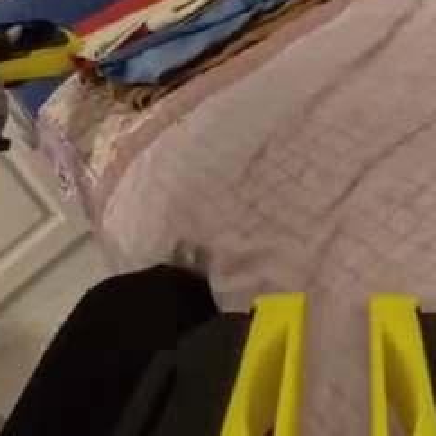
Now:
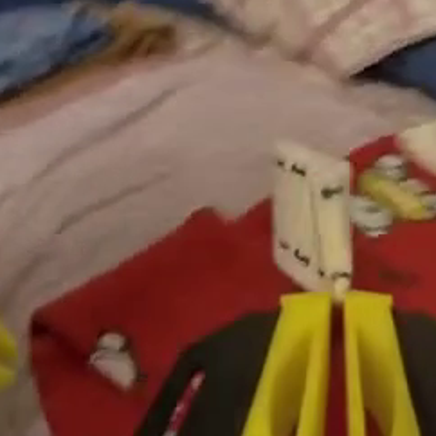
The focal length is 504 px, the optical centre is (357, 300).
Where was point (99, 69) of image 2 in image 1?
[305, 10]
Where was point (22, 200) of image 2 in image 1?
[279, 159]
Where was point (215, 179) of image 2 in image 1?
out of view
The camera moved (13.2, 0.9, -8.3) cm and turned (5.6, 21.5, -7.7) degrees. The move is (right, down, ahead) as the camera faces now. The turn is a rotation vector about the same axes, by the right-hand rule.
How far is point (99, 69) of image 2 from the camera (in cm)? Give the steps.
In image 1: (305, 10)
Lens distortion: too large to triangulate
Depth ≈ 58.0 cm
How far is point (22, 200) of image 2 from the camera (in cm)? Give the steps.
In image 1: (279, 159)
Lens distortion: too large to triangulate
Depth ≈ 37.9 cm
